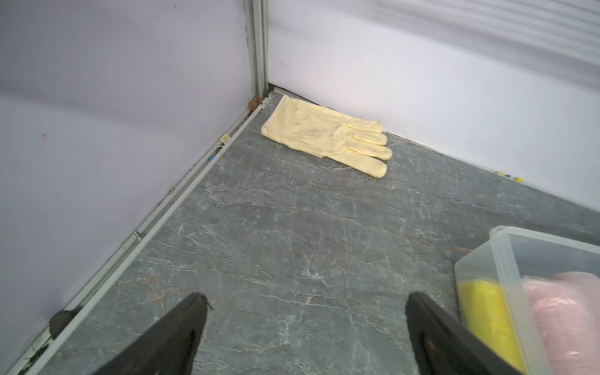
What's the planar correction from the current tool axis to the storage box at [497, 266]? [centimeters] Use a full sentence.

Move the gripper 20.6 centimeters to the right and 8.4 centimeters down.

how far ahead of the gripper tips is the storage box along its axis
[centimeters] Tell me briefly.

9.9 centimeters in the pointing direction.

